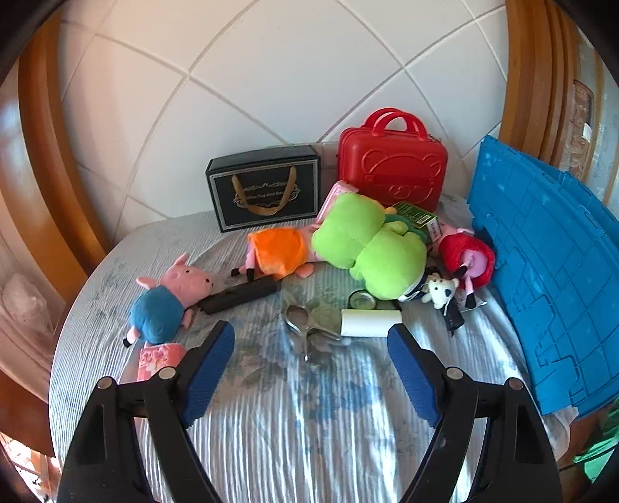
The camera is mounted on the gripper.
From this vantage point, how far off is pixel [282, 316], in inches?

16.1 inches

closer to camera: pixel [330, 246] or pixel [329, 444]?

Pixel [329, 444]

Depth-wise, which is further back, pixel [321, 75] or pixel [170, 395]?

Pixel [321, 75]

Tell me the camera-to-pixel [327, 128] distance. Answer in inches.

23.0 inches

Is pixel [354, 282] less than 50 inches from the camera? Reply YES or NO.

YES

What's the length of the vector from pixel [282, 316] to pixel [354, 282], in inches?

6.3 inches

